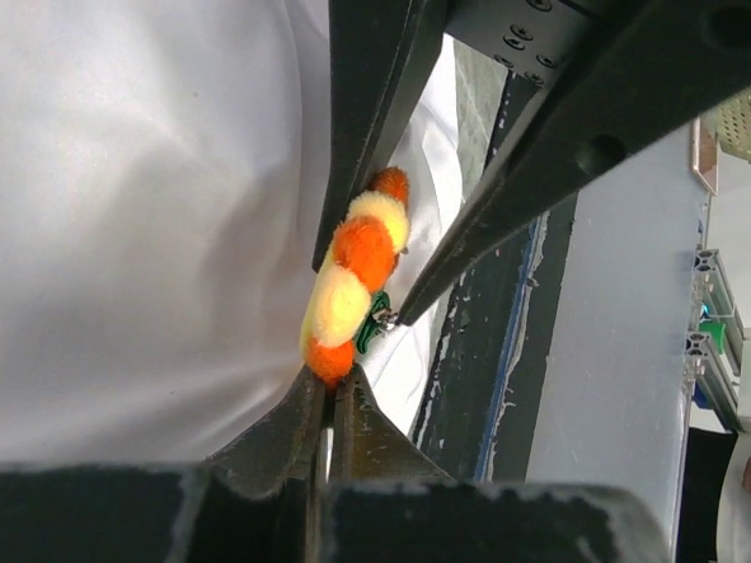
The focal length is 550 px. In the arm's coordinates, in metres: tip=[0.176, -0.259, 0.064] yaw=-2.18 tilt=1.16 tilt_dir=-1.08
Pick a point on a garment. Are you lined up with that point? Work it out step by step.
Garment: pixel (75, 145)
Spot straight below the gripper: (231, 366)
Gap right in the picture ~ -0.053 m
Gap up in the picture ~ 0.060 m
Picture right, in the arm's axes = (cos(yaw), sin(yaw)) = (cos(-2.18), sin(-2.18)) = (-0.572, -0.820)
Picture up, in the arm's axes = (-sin(yaw), cos(yaw)) = (0.820, -0.572)
Move = gap right * picture right + gap up * picture up = -0.053 * (-0.572, -0.820) + 0.060 * (0.820, -0.572) = (0.080, 0.009) m
Target = tip + move = (0.176, -0.259) + (0.080, 0.009) = (0.256, -0.250) m
Length of the move = sqrt(0.080**2 + 0.009**2) = 0.081 m
Lined up (within 0.02 m)? 0.081 >= 0.02, so no
